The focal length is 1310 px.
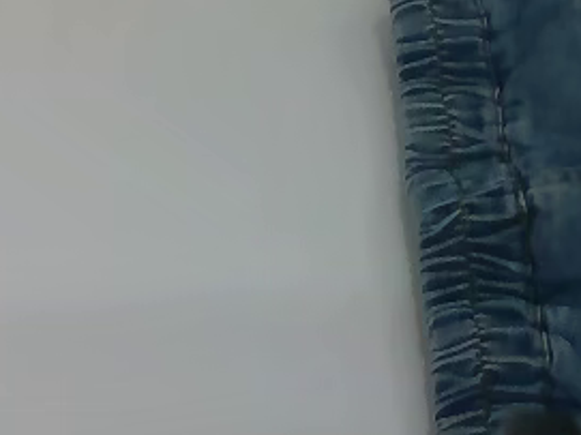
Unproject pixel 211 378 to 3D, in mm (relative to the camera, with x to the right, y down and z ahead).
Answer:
(-29, 59, 486)

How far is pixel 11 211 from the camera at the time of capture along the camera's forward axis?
53.3cm

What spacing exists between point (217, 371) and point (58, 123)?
138 mm

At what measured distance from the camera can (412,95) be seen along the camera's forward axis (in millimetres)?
541

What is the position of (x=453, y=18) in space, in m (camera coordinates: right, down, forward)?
(0.070, -0.086, 0.558)

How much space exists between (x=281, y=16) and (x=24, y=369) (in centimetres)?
20.1

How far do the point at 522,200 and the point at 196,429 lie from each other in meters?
0.148

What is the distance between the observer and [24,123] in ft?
1.834

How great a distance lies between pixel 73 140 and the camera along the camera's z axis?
553 millimetres

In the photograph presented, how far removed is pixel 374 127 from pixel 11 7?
17.3 cm

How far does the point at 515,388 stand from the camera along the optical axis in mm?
465

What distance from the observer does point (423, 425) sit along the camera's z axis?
47.3 cm

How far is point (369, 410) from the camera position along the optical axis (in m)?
0.477

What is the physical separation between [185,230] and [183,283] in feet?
0.082

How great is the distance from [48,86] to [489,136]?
190mm

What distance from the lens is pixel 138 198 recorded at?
0.535 meters

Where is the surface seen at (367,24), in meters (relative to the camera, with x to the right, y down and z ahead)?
(0.035, -0.087, 0.589)

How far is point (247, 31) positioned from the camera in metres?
0.588
